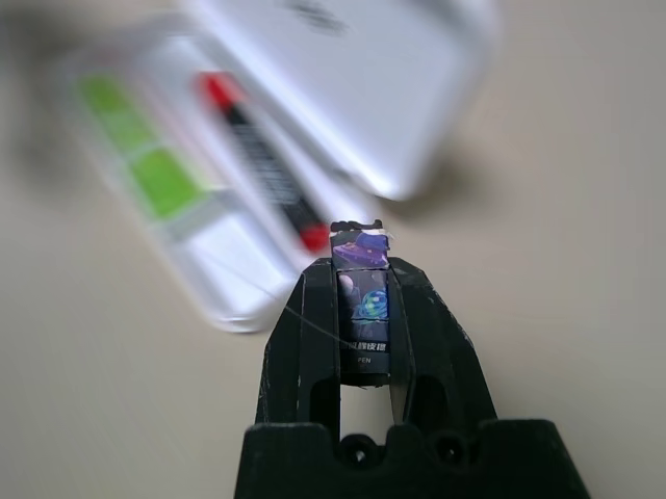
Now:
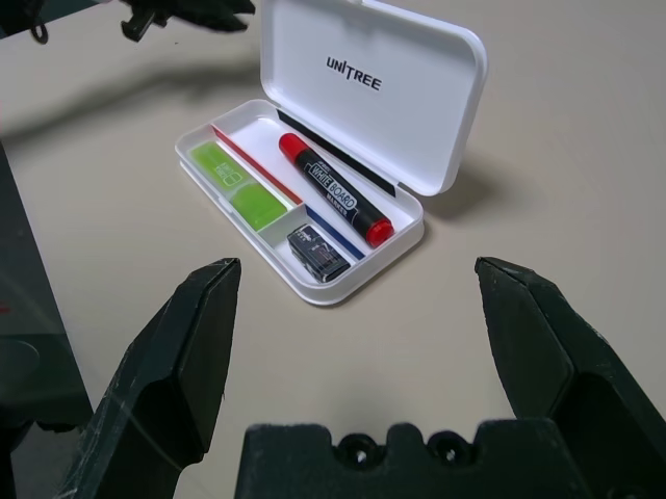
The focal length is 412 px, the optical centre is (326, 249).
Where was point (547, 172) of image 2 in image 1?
[534, 159]
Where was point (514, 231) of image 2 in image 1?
[486, 242]
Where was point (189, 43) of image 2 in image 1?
out of view
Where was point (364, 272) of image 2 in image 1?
hidden
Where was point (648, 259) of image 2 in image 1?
[630, 292]
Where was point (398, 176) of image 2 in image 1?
[353, 159]
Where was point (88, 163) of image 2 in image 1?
out of view
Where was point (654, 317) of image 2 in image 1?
[624, 370]
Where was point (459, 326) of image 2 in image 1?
hidden
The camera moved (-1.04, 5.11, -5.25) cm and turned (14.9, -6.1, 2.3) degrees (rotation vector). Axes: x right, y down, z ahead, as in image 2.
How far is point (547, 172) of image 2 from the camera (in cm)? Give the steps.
Same point in image 1: (534, 159)
Lens distortion: small
Corrected for the turn = (534, 159) rotated by (-14.9, 6.1, -2.3) degrees = (584, 256)
Shift in y = 256 - 172 = 84 px
Pixels from centre = 256 - 249 = 7 px
Depth = (focal length * move down - pixels from centre * move ahead) / shift = (412 * 5.11 - 7 * (-5.25)) / 84 = (2105.32 - (-36.75)) / 84 = 2142.07 / 84 = 25.5 cm
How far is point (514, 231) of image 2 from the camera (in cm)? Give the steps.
Same point in image 1: (486, 242)
Lens distortion: small
Corrected for the turn = (486, 242) rotated by (-14.9, 6.1, -2.3) degrees = (546, 346)
Shift in y = 346 - 231 = 115 px
Pixels from centre = 346 - 249 = 97 px
Depth = (focal length * move down - pixels from centre * move ahead) / shift = (412 * 5.11 - 97 * (-5.25)) / 115 = (2105.32 - (-509.25)) / 115 = 2614.57 / 115 = 22.7 cm
